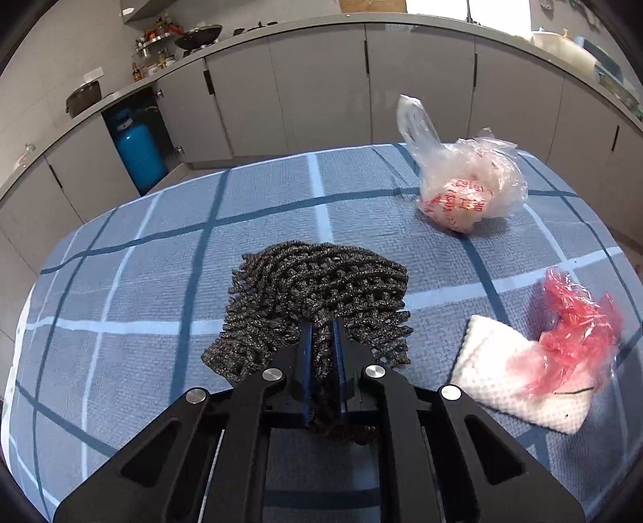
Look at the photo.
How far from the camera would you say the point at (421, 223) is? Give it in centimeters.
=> 17.7cm
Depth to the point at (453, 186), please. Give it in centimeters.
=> 14.8cm
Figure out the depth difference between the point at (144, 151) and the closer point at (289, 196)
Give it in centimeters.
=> 94.6cm
